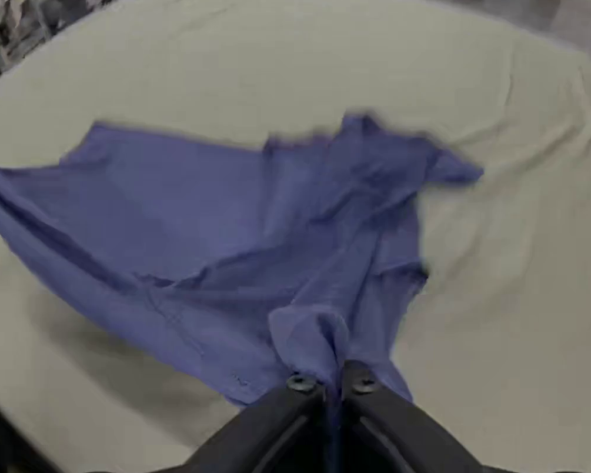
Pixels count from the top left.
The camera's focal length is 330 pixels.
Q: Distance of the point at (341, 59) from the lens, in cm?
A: I'd estimate 63.0 centimeters.
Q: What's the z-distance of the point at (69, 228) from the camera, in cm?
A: Roughly 36.2 centimeters.
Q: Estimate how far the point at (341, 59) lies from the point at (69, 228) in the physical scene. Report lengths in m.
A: That's roughly 0.586 meters.
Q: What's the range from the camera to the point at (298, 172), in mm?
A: Roughly 414 millimeters from the viewpoint.
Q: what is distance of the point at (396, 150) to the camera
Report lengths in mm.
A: The point at (396, 150) sits about 447 millimeters away.
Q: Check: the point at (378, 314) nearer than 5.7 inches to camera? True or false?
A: False
